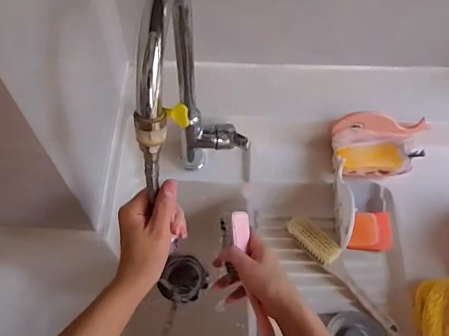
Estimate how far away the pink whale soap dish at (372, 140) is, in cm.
68.9
